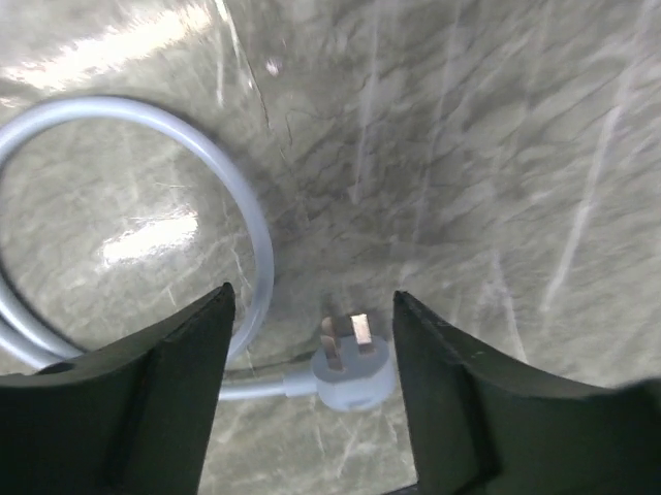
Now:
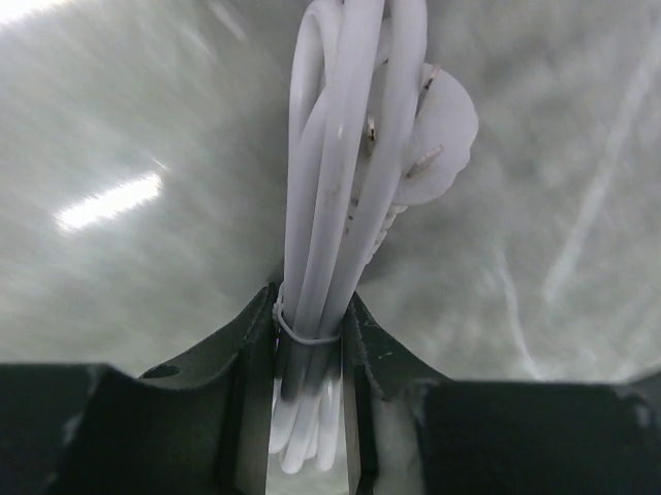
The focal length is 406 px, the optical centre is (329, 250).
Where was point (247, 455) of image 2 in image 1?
on the gripper
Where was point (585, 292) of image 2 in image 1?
[582, 309]
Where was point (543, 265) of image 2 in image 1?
[538, 279]
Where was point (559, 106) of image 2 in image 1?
[540, 137]
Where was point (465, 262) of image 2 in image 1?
[464, 271]
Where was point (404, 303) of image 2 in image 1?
hidden
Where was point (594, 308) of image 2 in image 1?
[593, 327]
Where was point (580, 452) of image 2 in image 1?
on the gripper
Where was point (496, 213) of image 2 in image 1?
[490, 228]
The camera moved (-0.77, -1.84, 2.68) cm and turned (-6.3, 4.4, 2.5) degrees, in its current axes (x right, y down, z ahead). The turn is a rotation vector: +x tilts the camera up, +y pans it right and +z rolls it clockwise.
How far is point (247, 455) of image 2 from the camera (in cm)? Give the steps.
Same point in image 1: it moves with the camera, so can't triangulate
Estimated depth: about 8.6 cm
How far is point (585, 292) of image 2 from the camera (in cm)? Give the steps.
Same point in image 1: (582, 309)
Lens distortion: small
With the camera's turn undone = (582, 309) rotated by (6.3, -4.4, -2.5) degrees = (540, 253)
Shift in x = 540 - 585 = -45 px
Pixels from centre = 540 - 329 = 211 px
Depth = (focal length * move right - pixels from centre * move ahead) / shift = (406 * (-0.77) - 211 * 2.68) / (-45) = (-312.62 - 565.48) / (-45) = -878.1 / (-45) = 19.5 cm
